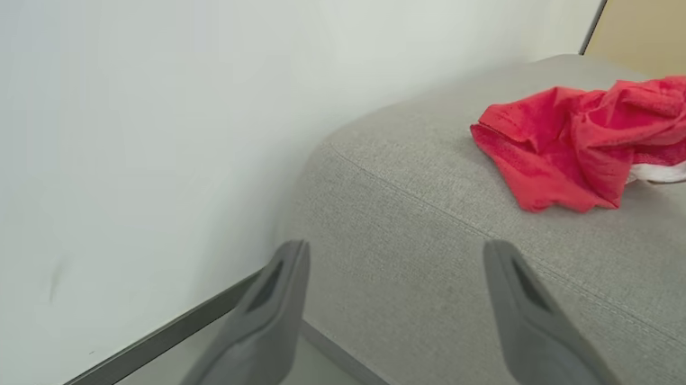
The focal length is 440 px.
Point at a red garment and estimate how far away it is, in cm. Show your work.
Location: (568, 138)
Edge pixels: (592, 91), (605, 207)
Size in the image = sqrt((605 - 592)^2 + (207 - 91)^2) = 117 px
Actual size: about 10.8 cm
Distance from the camera = focal length * actual size / size in the image = 440 * 10.8 / 117 = 40.6 cm
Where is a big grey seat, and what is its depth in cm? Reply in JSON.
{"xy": [672, 273], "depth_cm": 37.0}
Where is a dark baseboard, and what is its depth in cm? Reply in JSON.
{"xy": [128, 362], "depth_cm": 52.8}
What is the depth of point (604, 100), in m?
0.393
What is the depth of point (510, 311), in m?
0.092
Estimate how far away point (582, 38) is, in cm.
162.8
